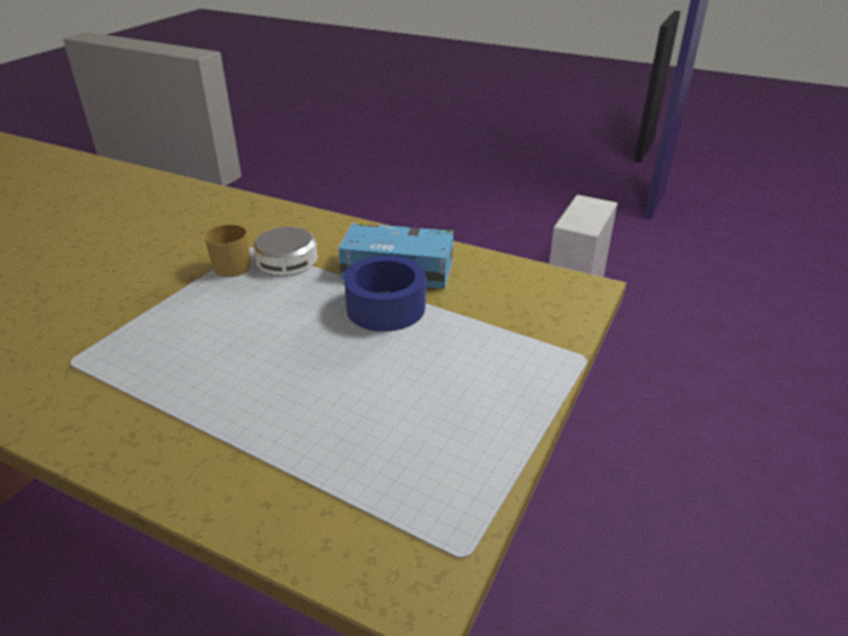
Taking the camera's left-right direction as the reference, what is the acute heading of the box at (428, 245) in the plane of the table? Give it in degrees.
10

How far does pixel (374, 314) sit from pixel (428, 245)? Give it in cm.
14.2

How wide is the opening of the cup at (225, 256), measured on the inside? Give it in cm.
5.4

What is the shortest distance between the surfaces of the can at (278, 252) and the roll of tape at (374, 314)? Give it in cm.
9.2

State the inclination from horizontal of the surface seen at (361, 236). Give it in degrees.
0

